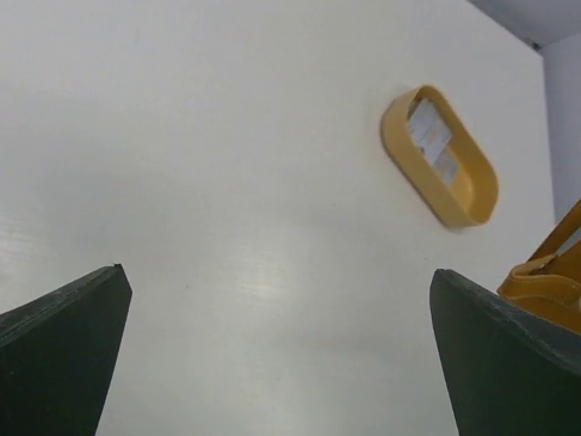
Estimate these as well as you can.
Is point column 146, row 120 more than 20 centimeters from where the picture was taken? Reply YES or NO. YES.
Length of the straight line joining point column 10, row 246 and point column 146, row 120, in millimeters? approx 149 millimeters
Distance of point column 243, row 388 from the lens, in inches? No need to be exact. Somewhere near 18 inches.
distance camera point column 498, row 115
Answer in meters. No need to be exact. Depth: 0.79 meters.
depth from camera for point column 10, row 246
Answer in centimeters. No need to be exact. I'd say 36 centimeters.
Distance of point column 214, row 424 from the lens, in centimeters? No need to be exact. I'd say 43 centimeters.
